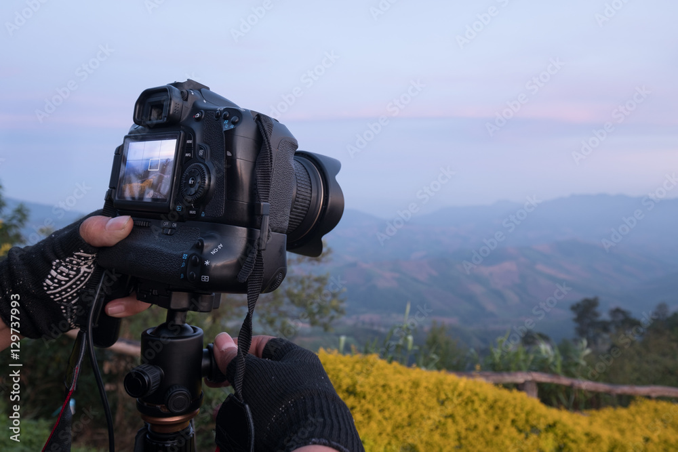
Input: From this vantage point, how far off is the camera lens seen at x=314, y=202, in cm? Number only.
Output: 45.5
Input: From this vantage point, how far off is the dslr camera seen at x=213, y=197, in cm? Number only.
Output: 38.8
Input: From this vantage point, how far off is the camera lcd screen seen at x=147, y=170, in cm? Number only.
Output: 41.8
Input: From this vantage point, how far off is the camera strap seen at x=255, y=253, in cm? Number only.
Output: 37.3
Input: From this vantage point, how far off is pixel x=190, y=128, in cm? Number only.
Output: 40.7
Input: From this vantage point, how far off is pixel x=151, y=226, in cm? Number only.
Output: 41.4
